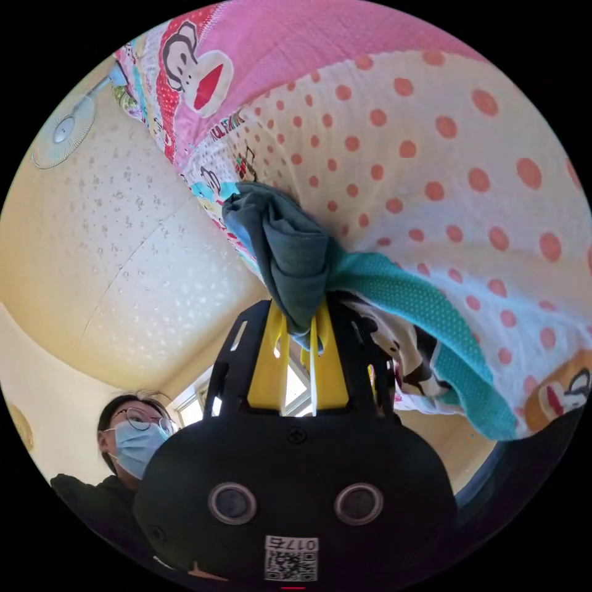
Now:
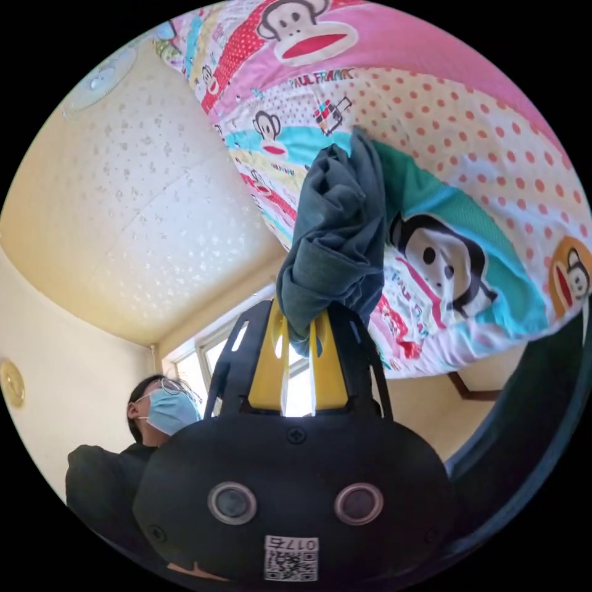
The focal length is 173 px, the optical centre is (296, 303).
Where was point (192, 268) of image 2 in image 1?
[181, 317]
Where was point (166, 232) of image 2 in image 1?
[150, 285]
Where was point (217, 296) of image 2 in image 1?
[210, 341]
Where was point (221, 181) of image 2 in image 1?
[195, 230]
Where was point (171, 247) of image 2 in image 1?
[157, 299]
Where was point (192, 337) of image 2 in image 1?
[191, 383]
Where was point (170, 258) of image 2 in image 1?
[158, 310]
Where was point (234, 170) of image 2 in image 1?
[205, 216]
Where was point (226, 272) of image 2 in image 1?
[215, 317]
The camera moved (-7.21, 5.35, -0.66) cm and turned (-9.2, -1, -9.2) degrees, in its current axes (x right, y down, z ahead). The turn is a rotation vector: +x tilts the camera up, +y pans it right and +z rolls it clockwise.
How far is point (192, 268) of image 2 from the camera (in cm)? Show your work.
In image 1: (181, 317)
Lens distortion: too large to triangulate
Estimated depth ≈ 138.9 cm
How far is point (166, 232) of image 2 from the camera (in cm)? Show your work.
In image 1: (150, 285)
Lens distortion: too large to triangulate
Estimated depth ≈ 101.6 cm
